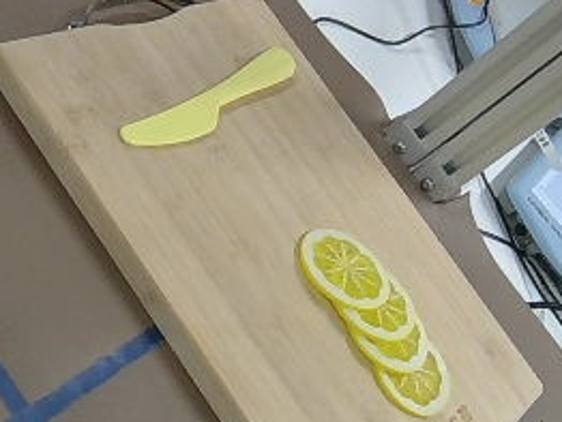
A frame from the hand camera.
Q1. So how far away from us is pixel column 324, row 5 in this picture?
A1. approximately 99.8 centimeters

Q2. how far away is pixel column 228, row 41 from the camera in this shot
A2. approximately 63.4 centimeters

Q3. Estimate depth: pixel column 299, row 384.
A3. approximately 51.3 centimeters

